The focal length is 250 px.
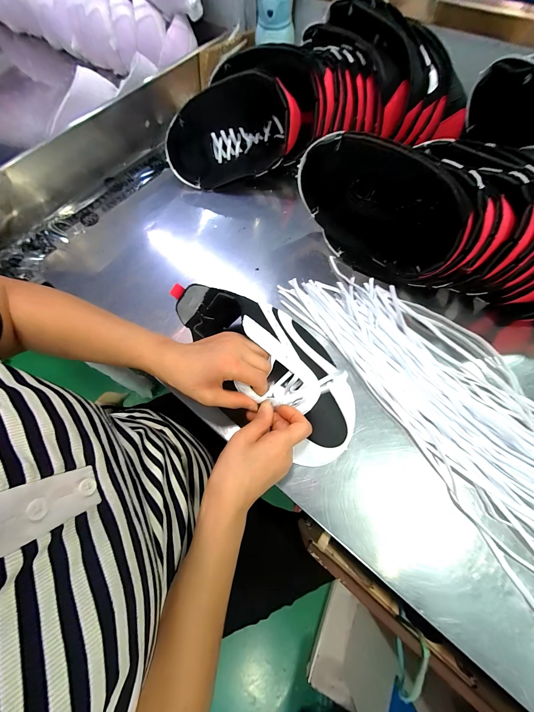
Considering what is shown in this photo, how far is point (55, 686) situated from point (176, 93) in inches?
36.00

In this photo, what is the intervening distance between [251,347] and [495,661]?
39.7 centimetres

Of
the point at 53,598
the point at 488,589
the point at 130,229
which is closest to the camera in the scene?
the point at 53,598

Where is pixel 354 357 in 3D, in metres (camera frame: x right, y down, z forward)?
(0.127, 0.002, 0.365)

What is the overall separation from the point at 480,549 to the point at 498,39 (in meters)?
0.771

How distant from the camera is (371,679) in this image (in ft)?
2.498

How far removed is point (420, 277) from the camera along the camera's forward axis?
368mm

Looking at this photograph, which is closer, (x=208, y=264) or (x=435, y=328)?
(x=435, y=328)

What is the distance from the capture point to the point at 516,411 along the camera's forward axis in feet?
1.068

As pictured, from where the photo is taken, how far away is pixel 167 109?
0.622 metres

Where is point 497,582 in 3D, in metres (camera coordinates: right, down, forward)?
(0.245, 0.241, 0.267)

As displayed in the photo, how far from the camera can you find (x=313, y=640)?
830mm

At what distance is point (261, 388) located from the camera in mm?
279

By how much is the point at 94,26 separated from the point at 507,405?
3.816ft

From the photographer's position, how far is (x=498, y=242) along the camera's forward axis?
1.011 ft

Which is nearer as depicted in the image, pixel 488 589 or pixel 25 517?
pixel 25 517

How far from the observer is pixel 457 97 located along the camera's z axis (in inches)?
15.62

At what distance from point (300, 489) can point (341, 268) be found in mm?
353

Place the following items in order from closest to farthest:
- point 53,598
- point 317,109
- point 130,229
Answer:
point 53,598 → point 317,109 → point 130,229

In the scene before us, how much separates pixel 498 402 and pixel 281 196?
0.515m

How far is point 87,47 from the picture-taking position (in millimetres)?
654

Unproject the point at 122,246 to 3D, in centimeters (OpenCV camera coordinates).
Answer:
(-29.2, -22.2, 51.0)

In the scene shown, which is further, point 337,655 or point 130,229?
point 337,655
